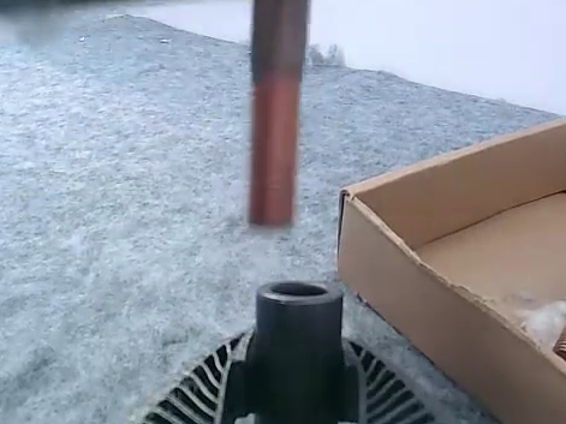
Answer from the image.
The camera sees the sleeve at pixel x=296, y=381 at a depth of 11.5 centimeters.
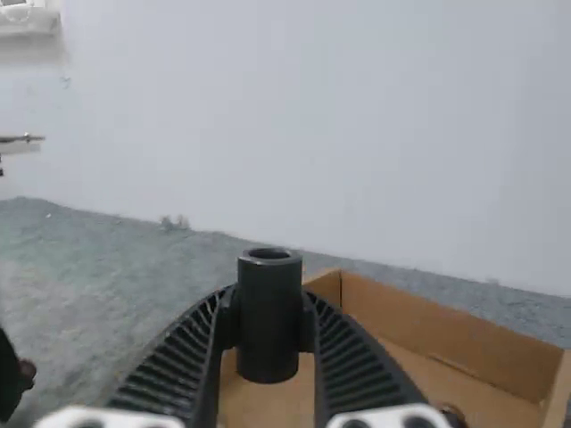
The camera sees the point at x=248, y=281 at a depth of 11.6 centimeters.
